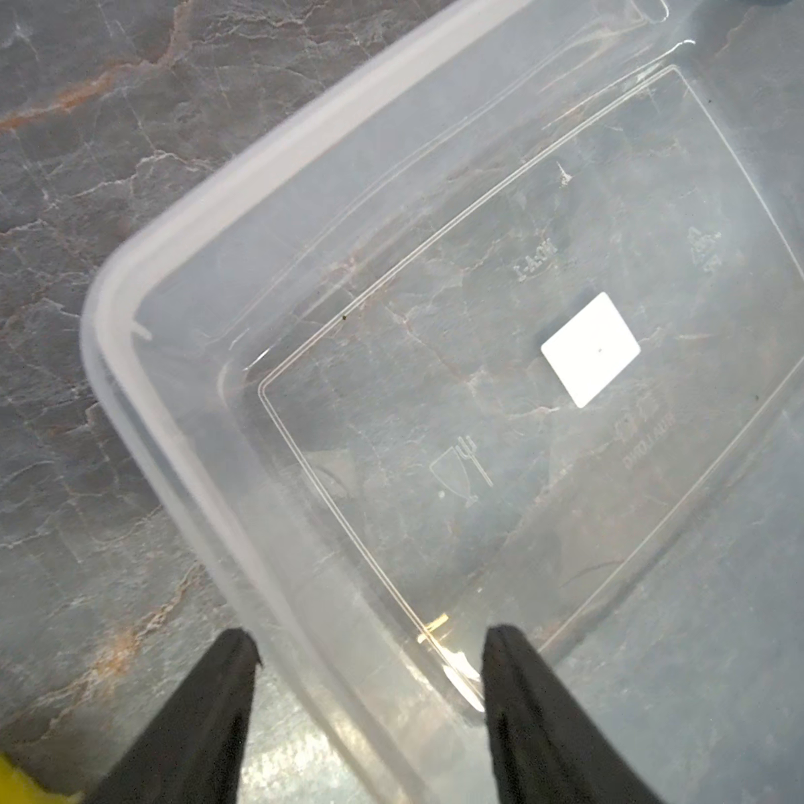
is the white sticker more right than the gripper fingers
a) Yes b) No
a
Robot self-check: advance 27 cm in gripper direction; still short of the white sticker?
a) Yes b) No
b
